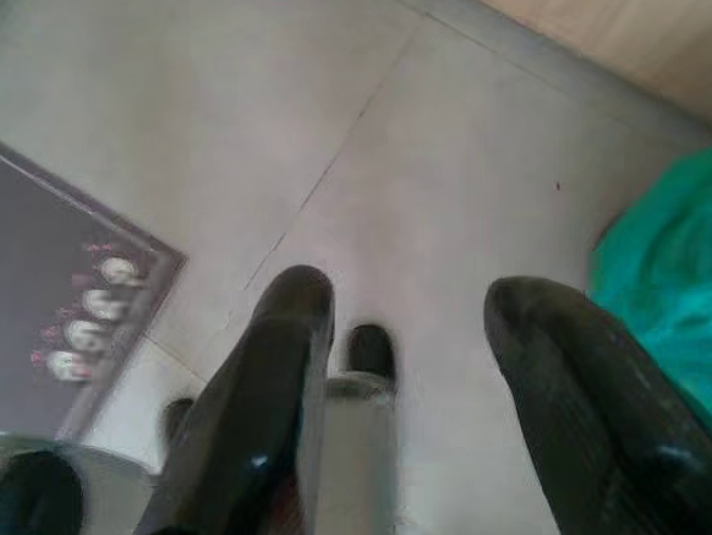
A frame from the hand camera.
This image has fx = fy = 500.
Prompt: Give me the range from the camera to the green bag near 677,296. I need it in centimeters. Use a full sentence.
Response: The green bag near 677,296 lies at roughly 39.1 centimeters from the camera.

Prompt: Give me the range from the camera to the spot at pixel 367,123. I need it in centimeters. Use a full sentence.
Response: The spot at pixel 367,123 lies at roughly 65.4 centimeters from the camera.

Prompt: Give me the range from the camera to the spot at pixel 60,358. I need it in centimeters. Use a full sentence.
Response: The spot at pixel 60,358 lies at roughly 68.1 centimeters from the camera.

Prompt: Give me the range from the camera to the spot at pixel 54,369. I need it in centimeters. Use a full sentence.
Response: The spot at pixel 54,369 lies at roughly 68.2 centimeters from the camera.

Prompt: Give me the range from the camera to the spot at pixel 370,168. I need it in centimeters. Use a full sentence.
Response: The spot at pixel 370,168 lies at roughly 65.0 centimeters from the camera.

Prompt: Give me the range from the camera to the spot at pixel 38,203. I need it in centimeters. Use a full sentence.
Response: The spot at pixel 38,203 lies at roughly 70.5 centimeters from the camera.

